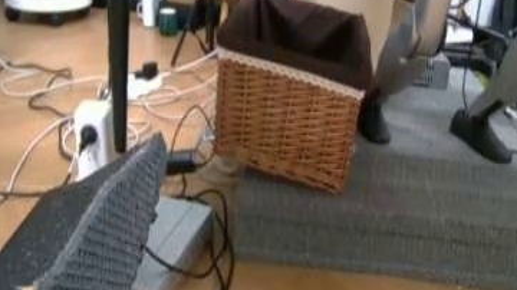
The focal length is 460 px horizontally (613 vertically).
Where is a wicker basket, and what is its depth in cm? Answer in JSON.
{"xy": [286, 119], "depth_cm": 94.6}
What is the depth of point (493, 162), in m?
1.183
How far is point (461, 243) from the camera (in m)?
0.953
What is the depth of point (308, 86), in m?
0.917
